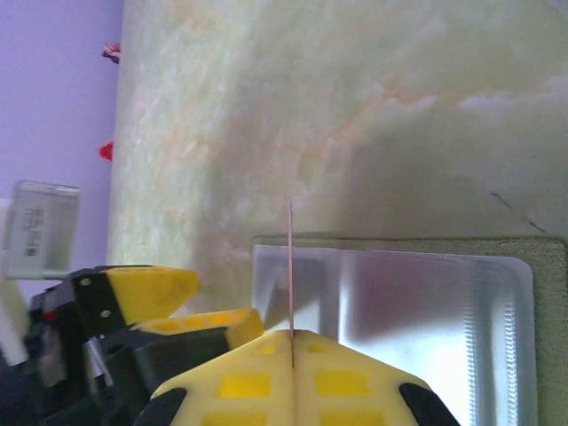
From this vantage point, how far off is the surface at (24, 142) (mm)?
About 528 mm.
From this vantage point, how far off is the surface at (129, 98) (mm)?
About 468 mm.
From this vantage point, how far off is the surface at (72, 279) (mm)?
About 215 mm.
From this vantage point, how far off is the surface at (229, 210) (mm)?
About 234 mm.
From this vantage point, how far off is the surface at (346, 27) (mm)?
About 159 mm.
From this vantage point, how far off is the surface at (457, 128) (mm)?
About 116 mm.
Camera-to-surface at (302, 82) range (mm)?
181 mm or so.
